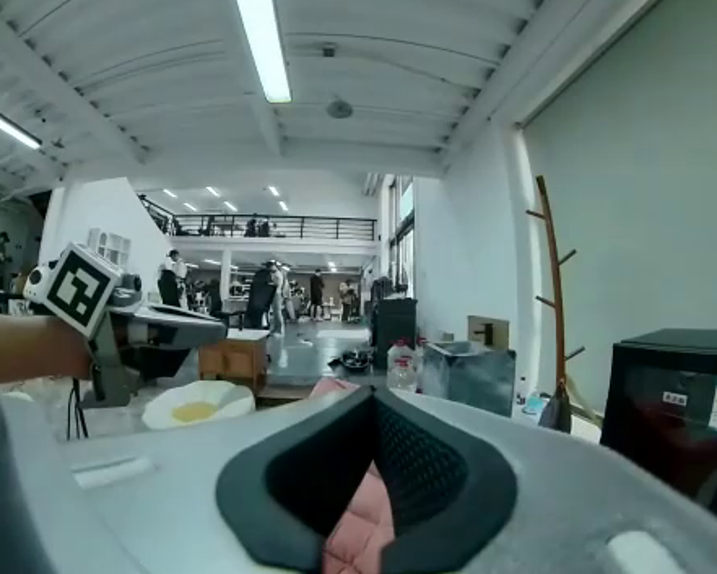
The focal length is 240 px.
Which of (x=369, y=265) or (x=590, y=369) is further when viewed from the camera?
(x=369, y=265)

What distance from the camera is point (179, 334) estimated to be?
8.92 inches

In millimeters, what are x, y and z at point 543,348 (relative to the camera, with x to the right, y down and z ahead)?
(1267, 449, 1421)

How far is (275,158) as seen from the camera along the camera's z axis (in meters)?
2.473

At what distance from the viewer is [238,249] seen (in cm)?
459.7

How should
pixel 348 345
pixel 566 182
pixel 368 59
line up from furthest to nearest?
pixel 348 345
pixel 368 59
pixel 566 182

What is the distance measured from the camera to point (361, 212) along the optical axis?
15.108 feet

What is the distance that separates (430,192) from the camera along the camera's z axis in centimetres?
317.3

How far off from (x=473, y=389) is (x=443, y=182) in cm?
235.3

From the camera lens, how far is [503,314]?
165.7 centimetres

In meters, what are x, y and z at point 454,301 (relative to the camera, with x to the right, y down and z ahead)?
(1.004, 0.162, 2.462)

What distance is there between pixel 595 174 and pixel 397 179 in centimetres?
437.4

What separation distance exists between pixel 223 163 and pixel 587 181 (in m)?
3.337

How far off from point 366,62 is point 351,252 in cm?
356.1

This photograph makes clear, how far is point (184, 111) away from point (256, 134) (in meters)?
0.778

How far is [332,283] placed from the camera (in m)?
4.901

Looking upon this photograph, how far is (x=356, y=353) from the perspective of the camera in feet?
9.677

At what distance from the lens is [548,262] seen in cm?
140.1

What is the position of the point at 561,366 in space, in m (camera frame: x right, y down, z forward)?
(0.784, 0.327, 0.766)

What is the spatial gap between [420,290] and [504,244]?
1938 millimetres

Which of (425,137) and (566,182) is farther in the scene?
(425,137)

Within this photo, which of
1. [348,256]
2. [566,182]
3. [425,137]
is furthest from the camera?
[348,256]

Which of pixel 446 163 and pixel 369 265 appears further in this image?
pixel 369 265
